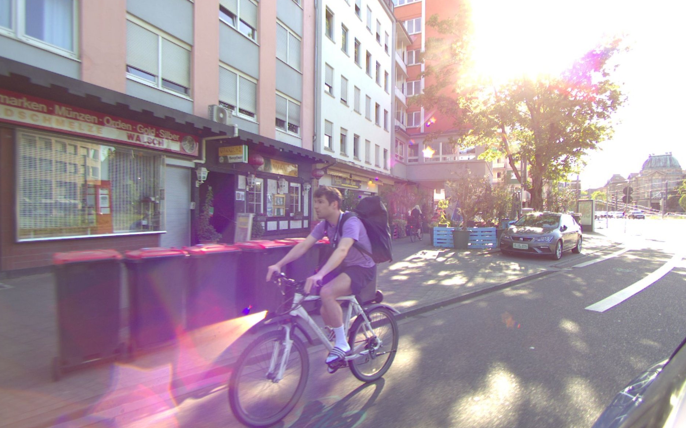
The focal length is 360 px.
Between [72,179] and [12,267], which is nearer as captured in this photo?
[12,267]

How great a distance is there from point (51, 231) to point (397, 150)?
29.4m

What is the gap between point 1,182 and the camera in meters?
7.00

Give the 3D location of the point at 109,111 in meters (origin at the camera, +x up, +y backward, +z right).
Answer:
(2.38, -8.69, -5.62)

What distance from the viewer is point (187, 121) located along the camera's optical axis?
9.72 meters

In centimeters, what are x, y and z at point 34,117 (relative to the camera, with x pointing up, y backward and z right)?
(189, -731, -626)

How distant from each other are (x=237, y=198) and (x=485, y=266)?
8.46 metres

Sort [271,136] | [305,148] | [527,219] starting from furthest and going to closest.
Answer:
1. [305,148]
2. [271,136]
3. [527,219]

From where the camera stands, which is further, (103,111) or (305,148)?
(305,148)

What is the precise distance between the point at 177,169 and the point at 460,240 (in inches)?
406

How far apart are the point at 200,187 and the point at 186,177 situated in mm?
1624

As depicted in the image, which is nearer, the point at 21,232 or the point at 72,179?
the point at 21,232

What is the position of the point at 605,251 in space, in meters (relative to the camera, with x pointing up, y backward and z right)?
(-1.34, -13.73, 9.79)

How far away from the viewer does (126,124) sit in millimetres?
9087

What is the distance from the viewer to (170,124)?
9.90m

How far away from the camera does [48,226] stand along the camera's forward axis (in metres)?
7.97

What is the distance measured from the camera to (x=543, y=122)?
19095mm

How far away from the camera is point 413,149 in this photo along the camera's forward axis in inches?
1356

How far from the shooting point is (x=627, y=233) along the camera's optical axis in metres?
23.6

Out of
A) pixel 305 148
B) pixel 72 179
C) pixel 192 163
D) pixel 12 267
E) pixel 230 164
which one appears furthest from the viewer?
pixel 305 148

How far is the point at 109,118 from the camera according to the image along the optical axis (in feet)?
28.6

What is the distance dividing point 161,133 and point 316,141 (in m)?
8.97

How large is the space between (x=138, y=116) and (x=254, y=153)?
4.13m
